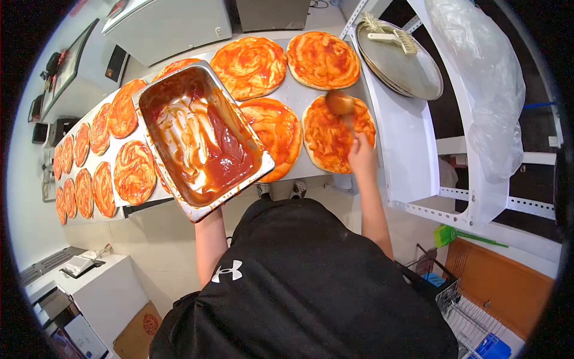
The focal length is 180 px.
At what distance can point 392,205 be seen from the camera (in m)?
0.51

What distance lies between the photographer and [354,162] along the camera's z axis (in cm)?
38.1

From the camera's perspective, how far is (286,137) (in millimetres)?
487

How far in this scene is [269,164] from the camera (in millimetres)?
281

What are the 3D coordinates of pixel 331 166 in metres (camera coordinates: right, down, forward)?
(0.121, -0.066, 0.505)

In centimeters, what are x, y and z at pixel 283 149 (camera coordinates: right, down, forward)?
(-1.4, -11.0, 48.7)

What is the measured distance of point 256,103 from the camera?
1.532ft

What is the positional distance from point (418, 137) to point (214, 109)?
2.046ft

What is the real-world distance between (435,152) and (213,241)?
760 millimetres

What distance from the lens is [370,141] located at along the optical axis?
505 millimetres

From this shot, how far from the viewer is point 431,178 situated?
51.6 cm

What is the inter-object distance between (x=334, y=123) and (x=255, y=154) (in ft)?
1.02

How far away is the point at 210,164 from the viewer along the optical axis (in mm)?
304

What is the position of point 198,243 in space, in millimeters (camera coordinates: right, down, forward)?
(-176, 105, 318)

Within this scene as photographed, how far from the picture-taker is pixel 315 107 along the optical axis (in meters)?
0.48
